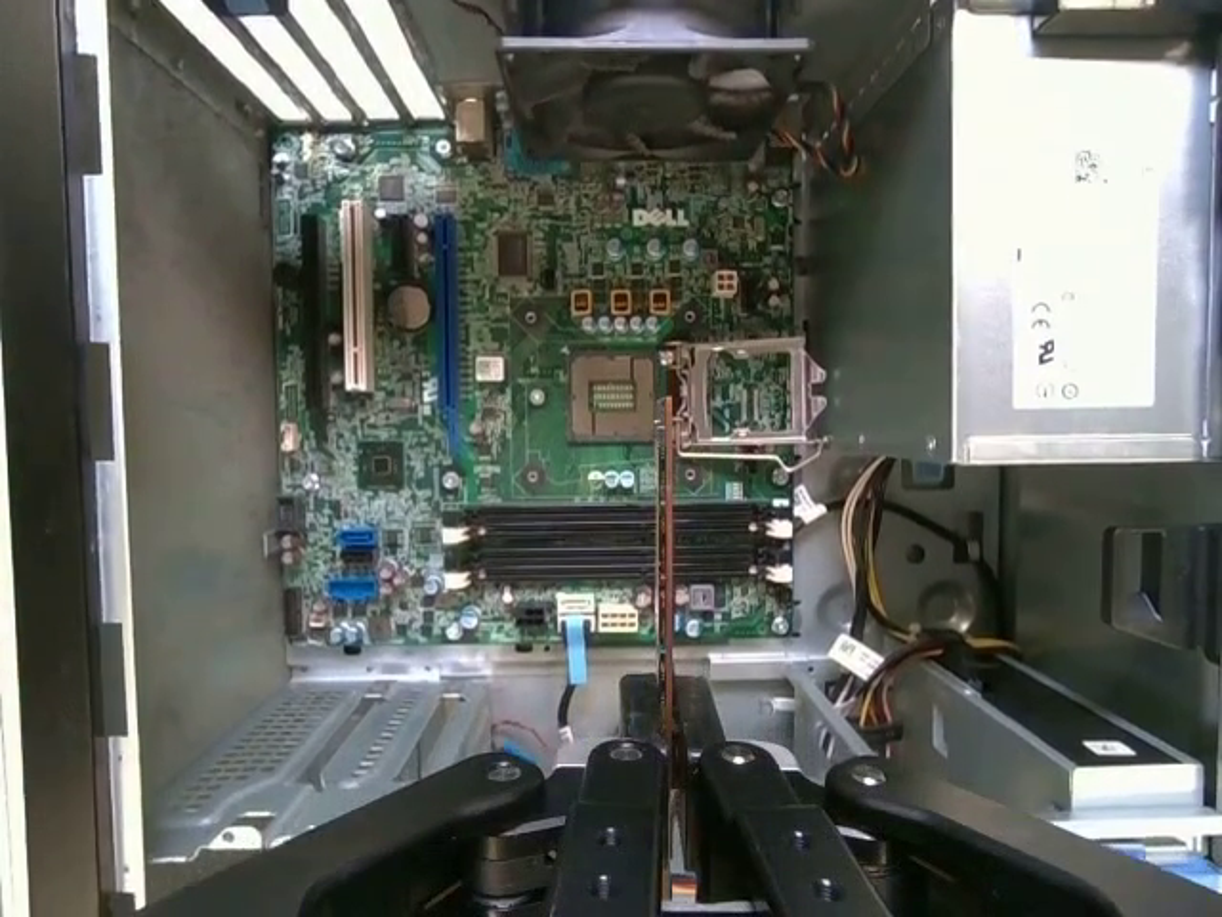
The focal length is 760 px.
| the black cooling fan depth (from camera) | 23 centimeters |
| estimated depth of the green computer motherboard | 36 centimeters |
